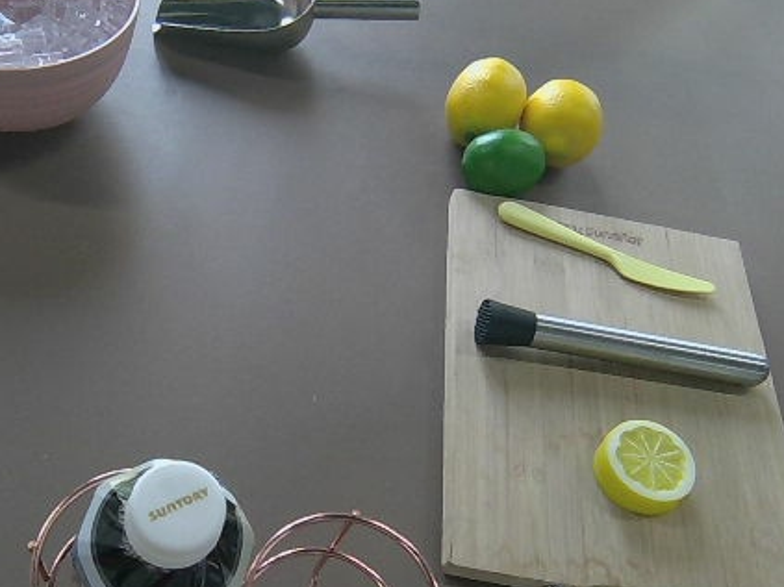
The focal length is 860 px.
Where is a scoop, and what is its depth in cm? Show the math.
Location: (264, 10)
Endpoints: (160, 9), (417, 9)
Apparent size = 417 − 160 = 257 px
Real size ≈ 23.0 cm
Distance from the camera = focal length × real size / apparent size = 860 × 23.0 / 257 = 77.0 cm
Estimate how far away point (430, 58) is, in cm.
80.9
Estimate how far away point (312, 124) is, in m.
0.736
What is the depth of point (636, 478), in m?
0.534
